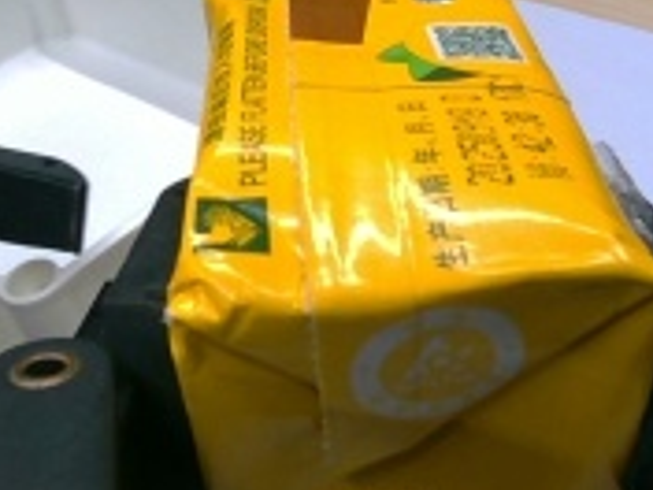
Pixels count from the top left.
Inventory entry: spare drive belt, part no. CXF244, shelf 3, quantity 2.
**Which object, pixel (354,399) or pixel (621,109), has more distance to the camera?**
Pixel (621,109) is more distant.

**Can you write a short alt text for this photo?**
Close-up of a shiny yellow package with printed text and a QR code, beside dark gripper parts.

**For this image, determine the depth of pixel (183,272). [mm]**
Close to 67 mm.

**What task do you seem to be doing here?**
I seem to be gripping or handling a packaged item with my dark gripper.

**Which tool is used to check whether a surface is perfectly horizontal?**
A spirit level

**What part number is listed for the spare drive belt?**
The spare drive belt is listed as part number CXF244.

**Report the depth value at the carton at (413,276). [mm]**
Estimated at 64 mm.

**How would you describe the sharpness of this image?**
Soft and somewhat blurry

